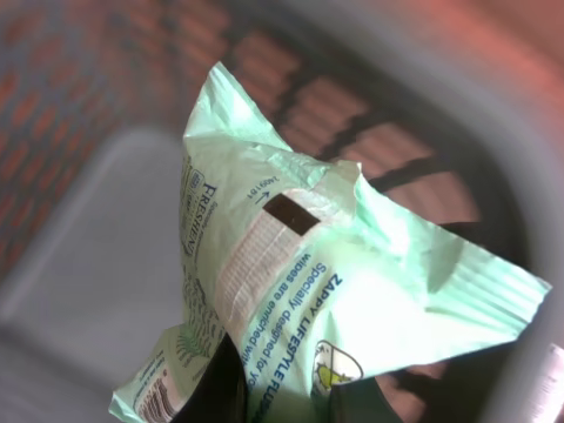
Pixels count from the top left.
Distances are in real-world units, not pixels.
The estimated distance from the point at (437,155) to the point at (89,286) is 0.39 m.
The point at (420,189) lies at roughly 0.43 m from the camera.
Between the point at (472,159) and the point at (27,387), the one that lies farther from the camera is the point at (472,159).
Relative to the camera, the point at (382,22) sits at a depth of 0.44 m.
From where the picture was taken, the point at (437,155) is about 0.44 m away.
The point at (89,286) lies at roughly 0.35 m from the camera.
The point at (119,197) appears at a camera distance of 0.35 m.
As the crow flies, the point at (27,387) to the point at (472,159) is 0.51 m.
